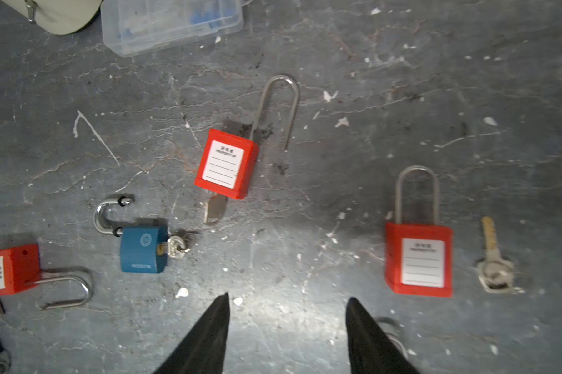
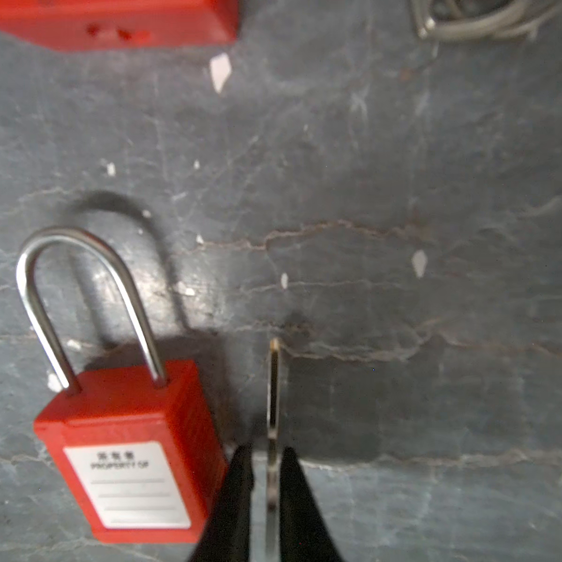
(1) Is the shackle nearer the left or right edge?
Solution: Left
